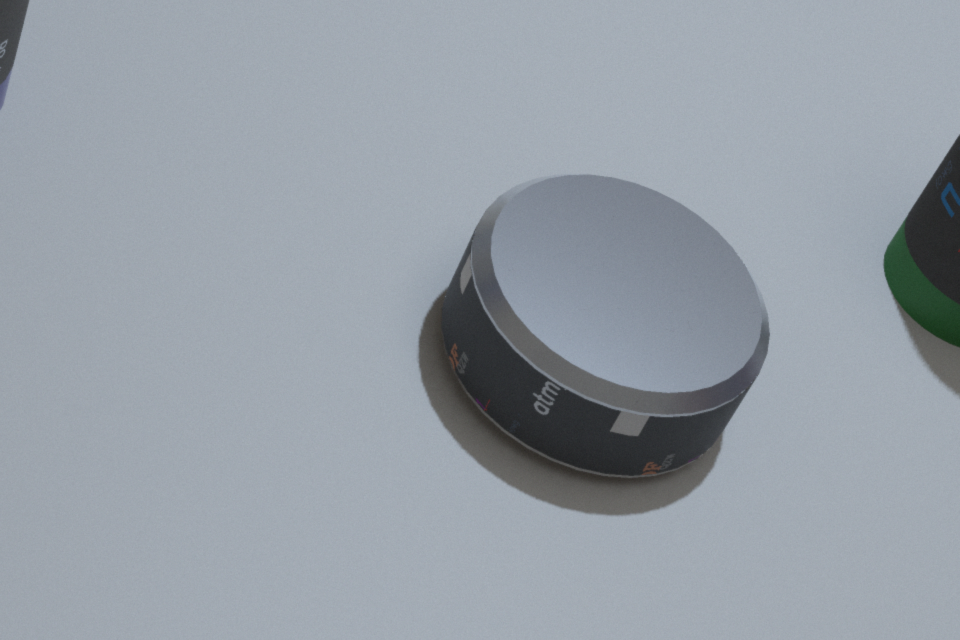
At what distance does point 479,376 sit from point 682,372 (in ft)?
0.174

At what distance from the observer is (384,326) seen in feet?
2.114

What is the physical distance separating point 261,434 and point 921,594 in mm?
184

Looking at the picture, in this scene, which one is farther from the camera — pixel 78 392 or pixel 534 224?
pixel 534 224

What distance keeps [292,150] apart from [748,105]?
0.530 feet

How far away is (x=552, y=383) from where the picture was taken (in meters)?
0.609

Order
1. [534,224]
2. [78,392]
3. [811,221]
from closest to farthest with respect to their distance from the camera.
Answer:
[78,392] < [534,224] < [811,221]

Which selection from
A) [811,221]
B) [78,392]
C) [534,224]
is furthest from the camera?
[811,221]

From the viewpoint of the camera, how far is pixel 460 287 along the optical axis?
0.632m

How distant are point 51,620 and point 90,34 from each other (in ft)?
0.663

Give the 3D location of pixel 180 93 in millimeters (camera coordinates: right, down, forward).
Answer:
(-85, -64, 679)

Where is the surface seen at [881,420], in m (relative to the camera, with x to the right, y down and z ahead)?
(0.115, 0.029, 0.682)

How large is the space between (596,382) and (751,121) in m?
0.176

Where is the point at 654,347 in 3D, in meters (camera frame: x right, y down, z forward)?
(0.045, 0.007, 0.621)

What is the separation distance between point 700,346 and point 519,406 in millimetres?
51

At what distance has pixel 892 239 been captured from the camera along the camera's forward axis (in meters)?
0.731

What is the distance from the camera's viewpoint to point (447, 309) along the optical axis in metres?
0.642

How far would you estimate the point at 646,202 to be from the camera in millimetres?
658

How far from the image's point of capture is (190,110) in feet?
2.217

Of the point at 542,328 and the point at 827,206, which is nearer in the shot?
the point at 542,328

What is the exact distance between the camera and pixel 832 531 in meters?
0.647

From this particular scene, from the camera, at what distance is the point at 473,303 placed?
0.623m
